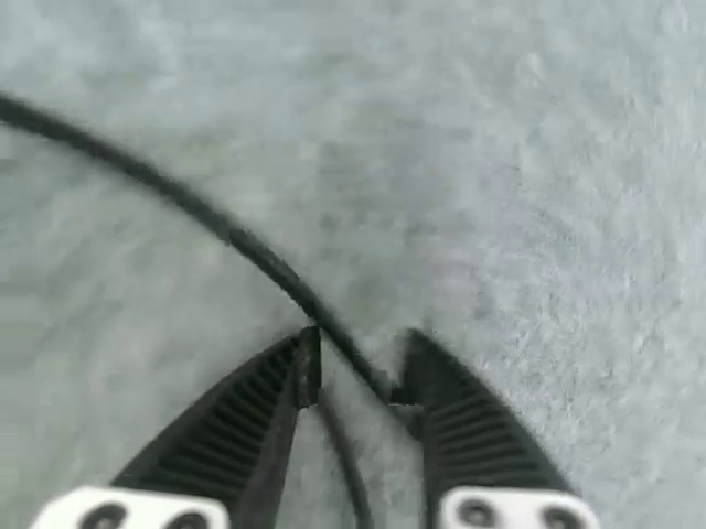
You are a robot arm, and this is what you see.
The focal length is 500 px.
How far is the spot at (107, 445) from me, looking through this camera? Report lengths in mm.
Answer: Roughly 113 mm.
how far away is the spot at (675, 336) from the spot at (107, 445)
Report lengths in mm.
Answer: roughly 211 mm
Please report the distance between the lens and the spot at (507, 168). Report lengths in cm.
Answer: About 18.0 cm from the camera.
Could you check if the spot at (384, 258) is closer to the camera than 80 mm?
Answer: No.
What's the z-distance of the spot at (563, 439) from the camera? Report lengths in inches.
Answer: 7.4 in.
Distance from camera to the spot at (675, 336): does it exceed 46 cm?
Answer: No.
